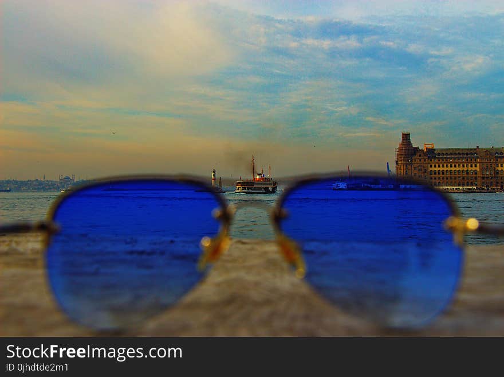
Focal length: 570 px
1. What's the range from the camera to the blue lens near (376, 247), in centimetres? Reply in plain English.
From the lens, the blue lens near (376, 247) is about 17.6 centimetres away.
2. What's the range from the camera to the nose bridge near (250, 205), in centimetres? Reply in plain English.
From the lens, the nose bridge near (250, 205) is about 19.4 centimetres away.
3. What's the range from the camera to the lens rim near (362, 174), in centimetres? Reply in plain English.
From the lens, the lens rim near (362, 174) is about 17.7 centimetres away.
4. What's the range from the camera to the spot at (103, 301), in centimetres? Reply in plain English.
From the lens, the spot at (103, 301) is about 15.1 centimetres away.
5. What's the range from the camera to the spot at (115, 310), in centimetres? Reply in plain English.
From the lens, the spot at (115, 310) is about 14.6 centimetres away.
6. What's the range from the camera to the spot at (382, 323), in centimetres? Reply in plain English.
From the lens, the spot at (382, 323) is about 14.3 centimetres away.
